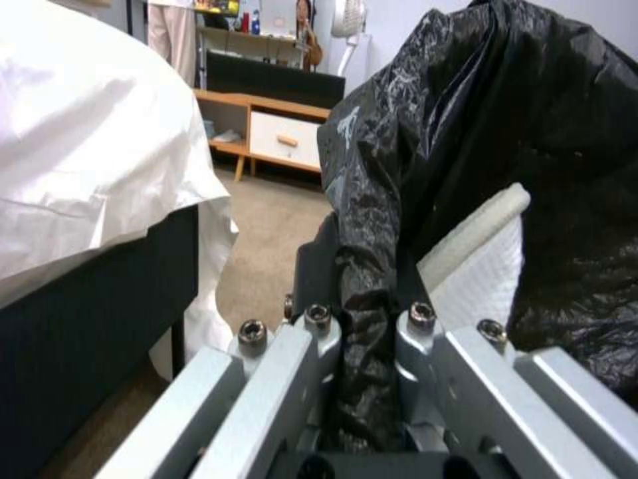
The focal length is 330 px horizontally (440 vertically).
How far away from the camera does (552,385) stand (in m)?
0.070

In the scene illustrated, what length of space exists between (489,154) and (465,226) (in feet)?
0.137

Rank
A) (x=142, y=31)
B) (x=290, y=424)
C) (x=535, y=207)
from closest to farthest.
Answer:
(x=290, y=424) → (x=535, y=207) → (x=142, y=31)

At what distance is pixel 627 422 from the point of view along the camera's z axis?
0.062 meters

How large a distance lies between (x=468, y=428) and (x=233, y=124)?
2.245 m

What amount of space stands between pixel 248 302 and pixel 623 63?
3.145 ft

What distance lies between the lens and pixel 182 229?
581mm

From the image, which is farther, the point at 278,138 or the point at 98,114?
the point at 278,138

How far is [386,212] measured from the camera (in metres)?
0.111

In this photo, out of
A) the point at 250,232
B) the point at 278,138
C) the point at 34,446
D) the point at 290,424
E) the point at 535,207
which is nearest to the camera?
the point at 290,424

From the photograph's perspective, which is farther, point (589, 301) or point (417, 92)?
point (589, 301)

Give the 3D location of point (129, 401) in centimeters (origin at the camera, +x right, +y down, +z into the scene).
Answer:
(-40.6, 26.4, 69.6)

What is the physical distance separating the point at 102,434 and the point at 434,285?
73.9 cm

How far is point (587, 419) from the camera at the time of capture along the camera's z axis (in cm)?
6.4

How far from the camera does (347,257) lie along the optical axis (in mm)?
105

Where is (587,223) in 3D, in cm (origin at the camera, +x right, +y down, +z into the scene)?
(15.2, -0.6, 18.1)

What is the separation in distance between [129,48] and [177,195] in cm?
17.9

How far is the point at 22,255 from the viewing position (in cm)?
30.7

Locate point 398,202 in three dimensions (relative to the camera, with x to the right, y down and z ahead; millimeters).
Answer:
(29, -10, 116)

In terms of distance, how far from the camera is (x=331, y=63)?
4387 millimetres

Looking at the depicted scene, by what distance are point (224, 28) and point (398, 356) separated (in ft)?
11.792

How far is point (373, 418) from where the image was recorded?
0.086 metres

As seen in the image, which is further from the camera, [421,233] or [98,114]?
[98,114]
